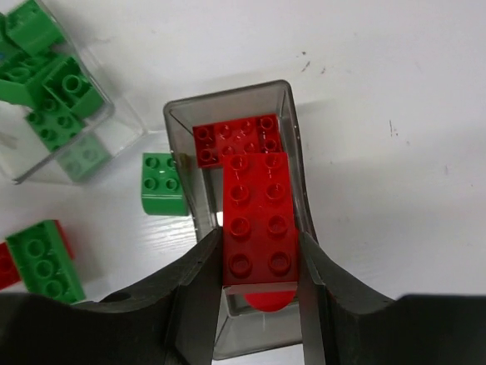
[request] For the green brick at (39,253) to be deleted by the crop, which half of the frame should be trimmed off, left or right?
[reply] Left
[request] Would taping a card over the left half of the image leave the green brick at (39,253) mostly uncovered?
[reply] No
